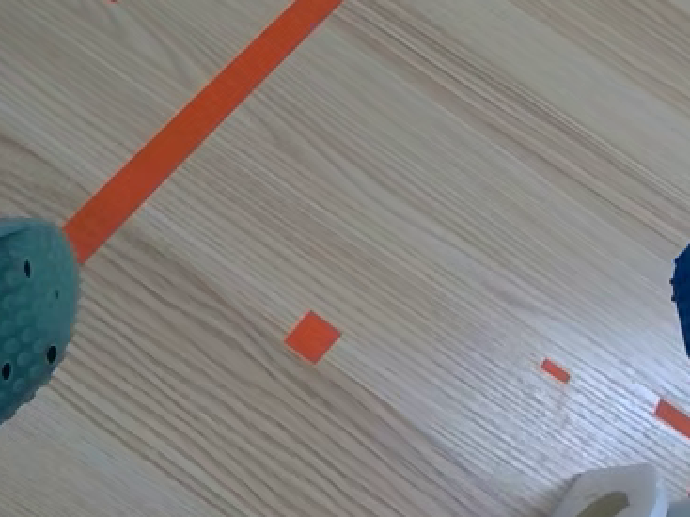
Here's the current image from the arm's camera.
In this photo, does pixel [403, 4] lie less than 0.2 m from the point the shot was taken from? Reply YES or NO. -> NO
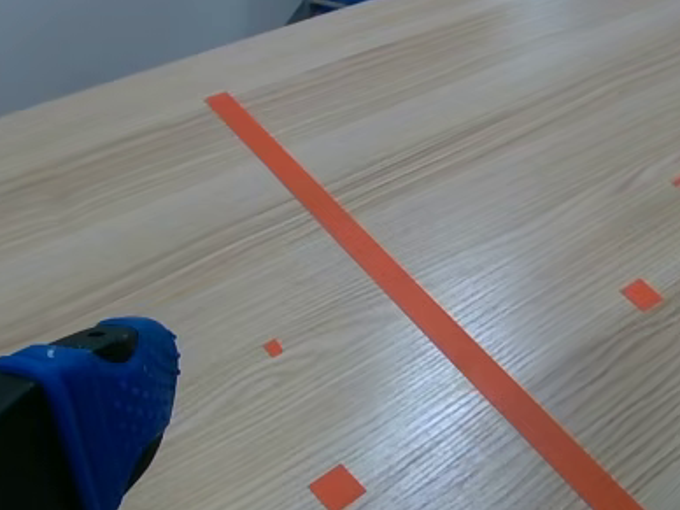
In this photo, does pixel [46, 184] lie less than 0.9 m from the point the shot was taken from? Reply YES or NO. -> YES
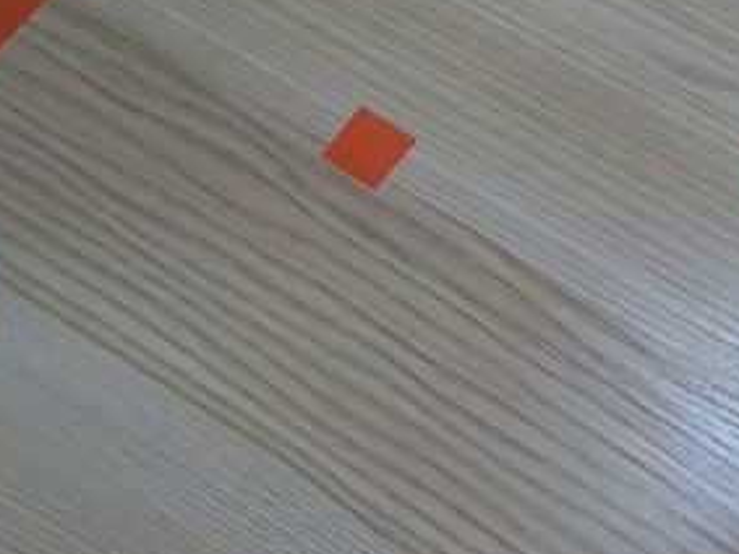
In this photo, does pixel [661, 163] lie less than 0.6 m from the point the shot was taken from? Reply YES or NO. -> YES
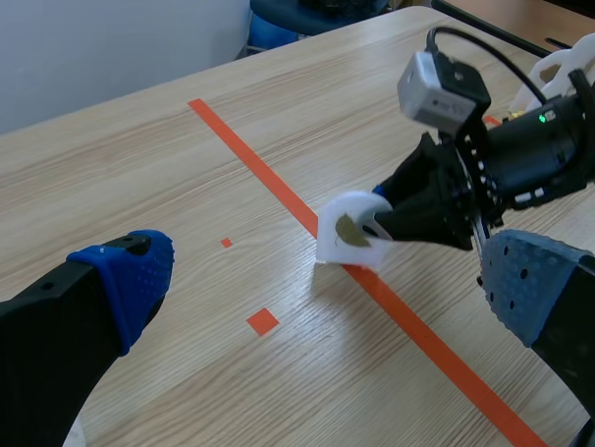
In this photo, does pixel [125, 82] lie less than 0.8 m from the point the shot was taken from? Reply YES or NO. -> NO
